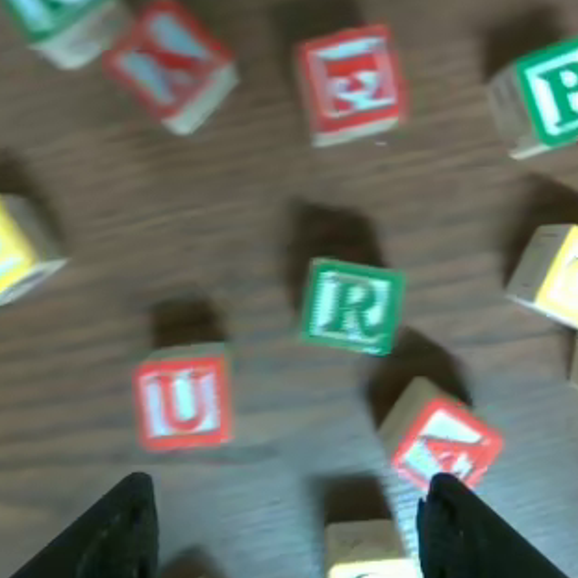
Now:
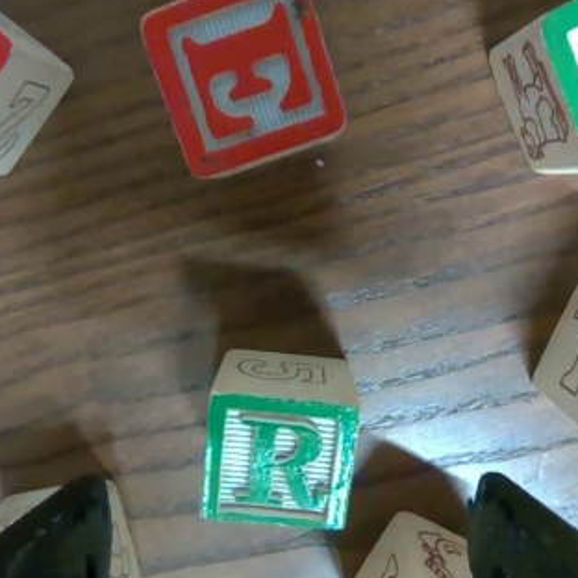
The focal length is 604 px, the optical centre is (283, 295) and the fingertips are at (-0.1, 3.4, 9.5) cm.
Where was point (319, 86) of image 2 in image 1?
[394, 88]
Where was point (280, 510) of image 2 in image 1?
[348, 340]
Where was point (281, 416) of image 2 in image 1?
[357, 279]
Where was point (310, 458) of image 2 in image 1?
[370, 307]
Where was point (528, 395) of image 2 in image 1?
[503, 301]
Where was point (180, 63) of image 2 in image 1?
[318, 69]
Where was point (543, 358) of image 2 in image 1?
[513, 277]
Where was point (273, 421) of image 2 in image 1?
[352, 282]
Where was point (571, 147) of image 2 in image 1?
[530, 136]
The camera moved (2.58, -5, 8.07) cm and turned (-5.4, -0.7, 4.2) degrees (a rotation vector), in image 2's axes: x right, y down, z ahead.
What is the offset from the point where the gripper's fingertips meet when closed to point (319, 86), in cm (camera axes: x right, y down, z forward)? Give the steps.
Match in image 1: (394, 88)
Lens distortion: small
Without the rotation = (394, 88) rotated by (5.4, 0.7, -4.2) degrees = (388, 13)
Disparity in y = 13 - 86 = -73 px
Pixels from centre = 13 - 295 = -282 px
Depth = (focal length · move down - pixels from centre · move ahead) / disparity = (604 · (-5) - (-282) · 8.07) / (-73) = (-3020 - (-2275.74)) / (-73) = -744.26 / (-73) = 10.2 cm
Right of the camera = (x - centre x) · depth / focal length = (319 - 283) · 10.2 / 604 = 0.6 cm
Down from the camera = (y - centre y) · depth / focal length = (86 - 295) · 10.2 / 604 = -3.5 cm
Offset = (right, down, depth) - fingertips = (0.6, -3.5, 10.2) - (-0.1, 3.4, 9.5) = (0.7, -6.9, 0.7) cm
Between the fingers? no
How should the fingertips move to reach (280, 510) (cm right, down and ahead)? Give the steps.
Match in image 1: (348, 340)
Lens distortion: small
Without the rotation = (348, 340) rotated by (5.4, 0.7, -4.2) degrees = (356, 278)
Disparity in y = 278 - 510 = -232 px
Pixels from centre = 278 - 295 = -17 px
Depth = (focal length · move down - pixels from centre · move ahead) / disparity = (604 · (-5) - (-17) · 8.07) / (-232) = (-3020 - (-137.19)) / (-232) = -2882.81 / (-232) = 12.4 cm
Right of the camera = (x - centre x) · depth / focal length = (280 - 283) · 12.4 / 604 = -0.1 cm
Down from the camera = (y - centre y) · depth / focal length = (510 - 295) · 12.4 / 604 = 4.4 cm
Offset = (right, down, depth) - fingertips = (-0.1, 4.4, 12.4) - (-0.1, 3.4, 9.5) = (0.0, 1.0, 2.9) cm
Between the fingers? no
